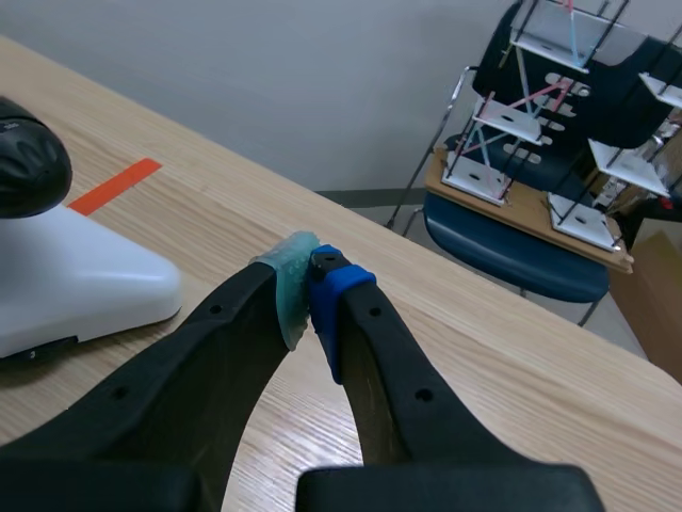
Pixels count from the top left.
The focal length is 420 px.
1. distance from camera to point column 142, row 160 (cm)? No need to be exact. Just the number.
40
2. Point column 276, row 92 and point column 665, row 456: which is further from the camera?
point column 276, row 92
3. Give me the depth of point column 298, row 212. Answer in cm. No need to be exact. Just the number.
40
4. Tell me how far into the scene point column 537, row 323 sits, measured from the camera. Answer in cm. No need to be exact. Just the number.
38
